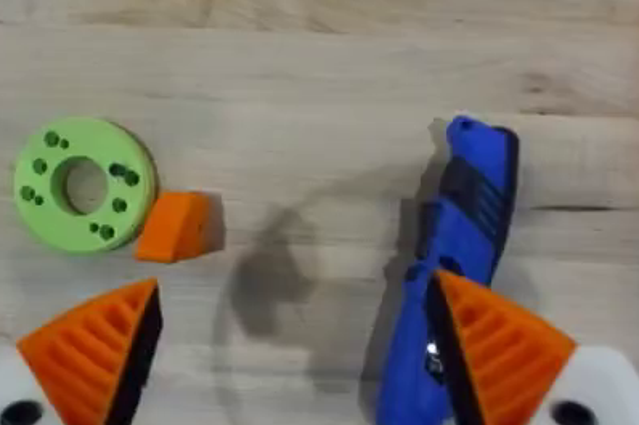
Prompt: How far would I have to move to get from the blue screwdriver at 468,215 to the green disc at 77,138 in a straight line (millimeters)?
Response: 245

